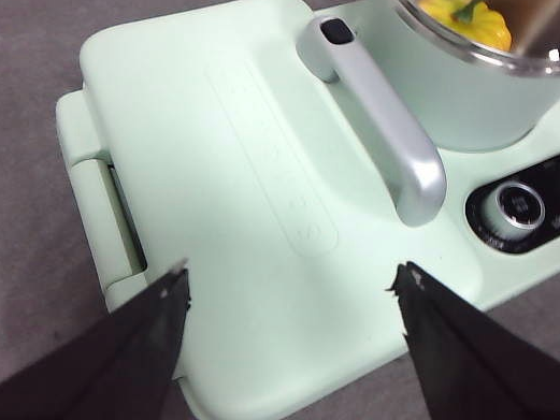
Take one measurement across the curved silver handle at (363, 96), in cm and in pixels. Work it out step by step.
True span ~ 13.7 cm
Opposite edges: (314, 17), (436, 213)
Span in pixels = sqrt((436 - 314)**2 + (213 - 17)**2) = 231 px
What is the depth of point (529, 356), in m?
0.08
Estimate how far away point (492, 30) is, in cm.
33.9
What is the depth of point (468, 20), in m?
0.34
